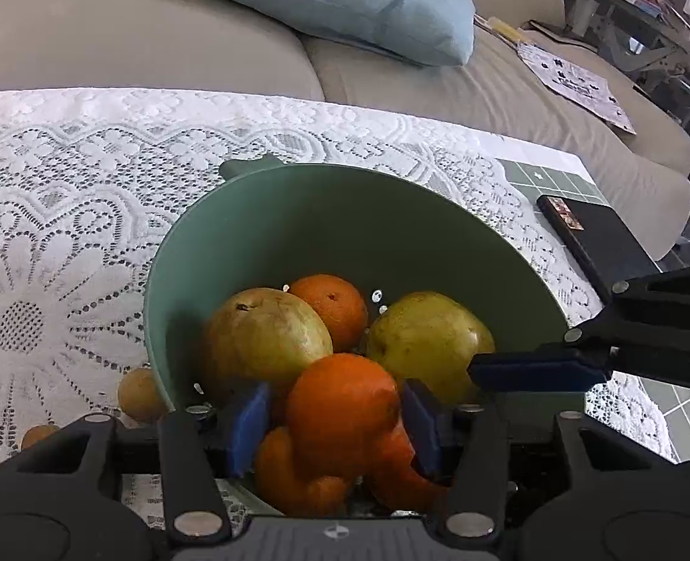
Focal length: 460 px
[request] Give the depth of the surface at column 669, row 506 relative to the camera.
[reply] 5.1 centimetres.
[request] Give the depth of the surface at column 471, row 443 relative to the camera.
[reply] 9.2 centimetres.
[request] Give the depth of the surface at column 109, row 390 relative to the camera.
[reply] 20.7 centimetres.
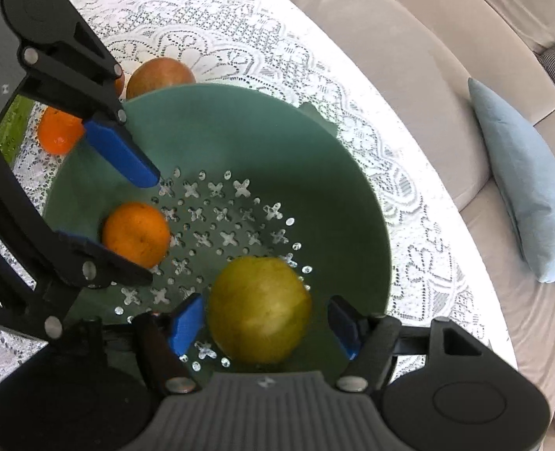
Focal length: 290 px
[request] Give the depth of the surface at column 287, row 223 relative to the camera.
[reply] 24.0 centimetres.
[request] Give the depth of the surface at column 267, row 289 relative to the camera.
[reply] 15.6 centimetres.
[request] Give the depth of the surface at column 114, row 277 relative to the camera.
[reply] 11.0 centimetres.
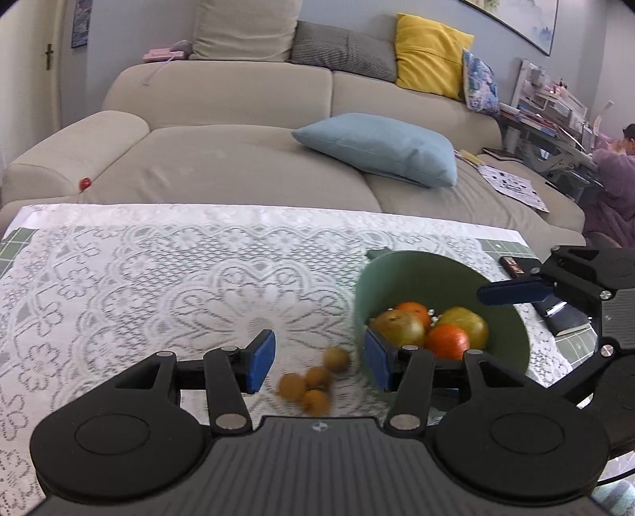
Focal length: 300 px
[request] Give the depth of the surface at column 494, row 425 relative to the camera.
[reply] 4.9 centimetres.
[request] Give the depth of the surface at column 236, row 42 relative to the camera.
[reply] 94.3 centimetres.
[request] Give the depth of the surface at column 491, row 154 relative to the camera.
[reply] 125.6 centimetres.
